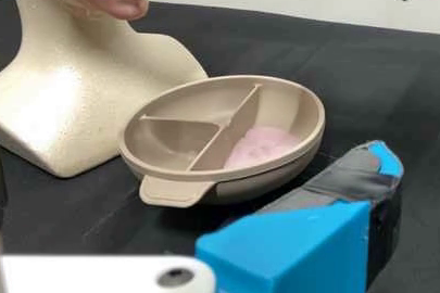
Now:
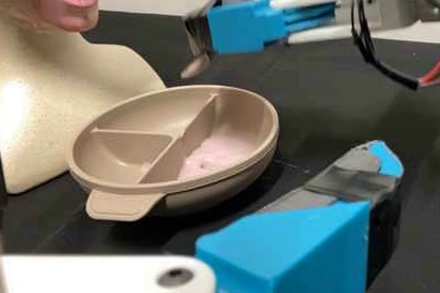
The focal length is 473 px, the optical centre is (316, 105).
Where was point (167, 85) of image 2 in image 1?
[210, 74]
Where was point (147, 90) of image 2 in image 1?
[192, 79]
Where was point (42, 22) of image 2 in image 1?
[96, 9]
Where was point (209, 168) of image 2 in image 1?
[256, 158]
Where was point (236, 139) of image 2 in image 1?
[282, 130]
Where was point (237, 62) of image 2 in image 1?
[278, 53]
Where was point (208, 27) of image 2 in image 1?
moved
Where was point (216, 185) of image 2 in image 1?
[266, 174]
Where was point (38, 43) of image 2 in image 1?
[90, 31]
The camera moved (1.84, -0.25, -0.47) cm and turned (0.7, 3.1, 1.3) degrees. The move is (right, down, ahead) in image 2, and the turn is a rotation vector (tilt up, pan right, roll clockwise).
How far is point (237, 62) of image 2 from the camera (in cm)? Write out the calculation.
Same point in image 1: (278, 53)
Lens distortion: small
Corrected for the turn = (278, 53) rotated by (-0.7, -3.1, -1.3) degrees = (251, 60)
Disparity in x = 251 - 237 = 14 px
Pixels from centre = 251 - 316 = -65 px
Depth = (focal length · move right - pixels from centre · move ahead) / disparity = (473 · 1.84 - (-65) · (-0.47)) / 14 = (870.32 - 30.55) / 14 = 839.77 / 14 = 60.0 cm
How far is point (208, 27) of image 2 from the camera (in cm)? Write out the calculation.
Same point in image 1: it moved, so can't triangulate
Depth by eye ≈ 36.2 cm
